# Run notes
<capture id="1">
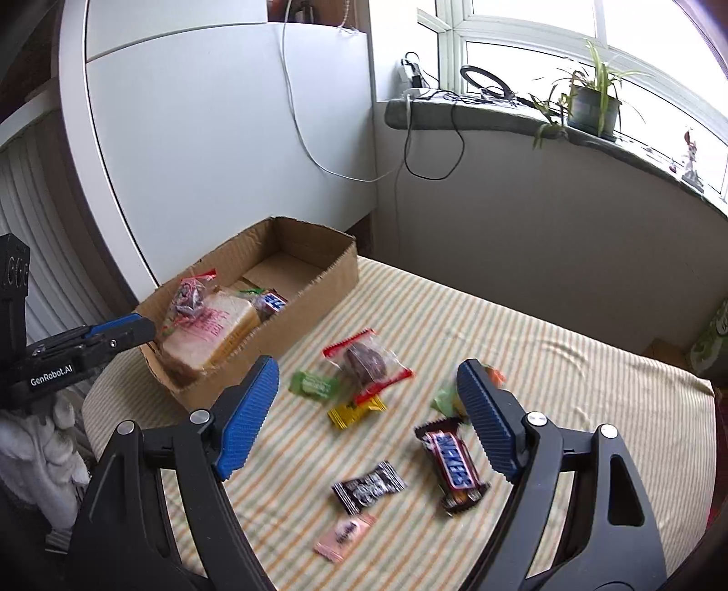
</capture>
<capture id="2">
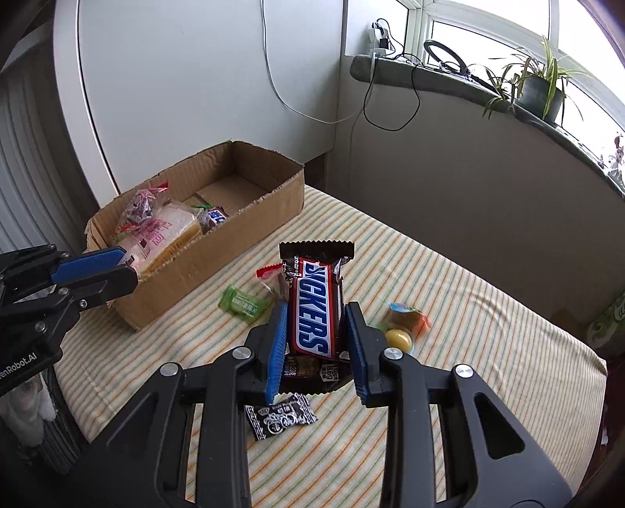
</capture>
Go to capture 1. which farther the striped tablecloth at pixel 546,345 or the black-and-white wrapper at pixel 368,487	the striped tablecloth
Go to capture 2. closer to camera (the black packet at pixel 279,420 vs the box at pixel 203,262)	the black packet
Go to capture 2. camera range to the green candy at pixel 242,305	214 millimeters
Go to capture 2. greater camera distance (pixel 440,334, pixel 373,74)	pixel 373,74
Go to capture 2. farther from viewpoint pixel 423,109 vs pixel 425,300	pixel 423,109
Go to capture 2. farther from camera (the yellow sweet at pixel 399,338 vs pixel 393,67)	pixel 393,67
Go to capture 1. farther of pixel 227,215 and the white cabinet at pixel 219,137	pixel 227,215
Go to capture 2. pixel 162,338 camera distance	183 millimeters
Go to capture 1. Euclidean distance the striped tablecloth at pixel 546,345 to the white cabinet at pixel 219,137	520 millimeters
